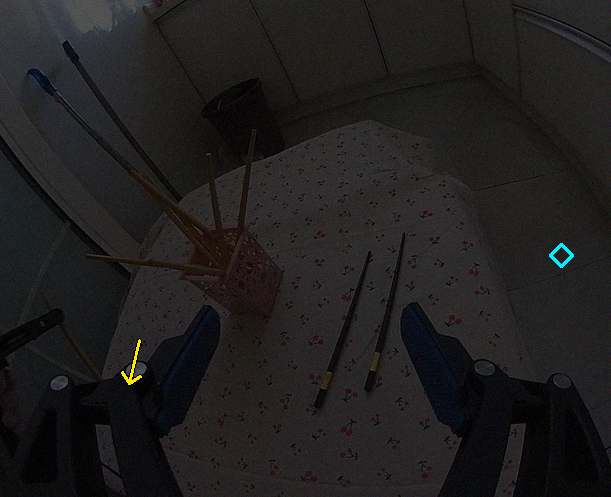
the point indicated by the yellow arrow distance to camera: 6.4 cm.
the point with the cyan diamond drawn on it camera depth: 46.4 cm.
